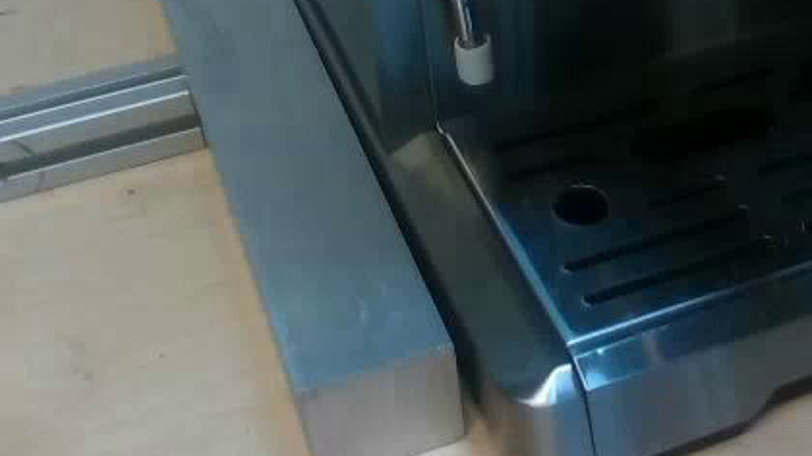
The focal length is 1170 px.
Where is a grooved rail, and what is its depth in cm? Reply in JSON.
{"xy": [35, 136], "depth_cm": 47.6}
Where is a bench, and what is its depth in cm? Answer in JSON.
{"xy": [74, 397], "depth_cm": 42.0}
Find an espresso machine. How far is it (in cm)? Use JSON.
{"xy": [673, 339], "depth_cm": 35.9}
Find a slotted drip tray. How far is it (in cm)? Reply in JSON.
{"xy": [809, 184], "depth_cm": 39.9}
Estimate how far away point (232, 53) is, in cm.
46.8
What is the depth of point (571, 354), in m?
0.35
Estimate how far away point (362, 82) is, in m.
0.43
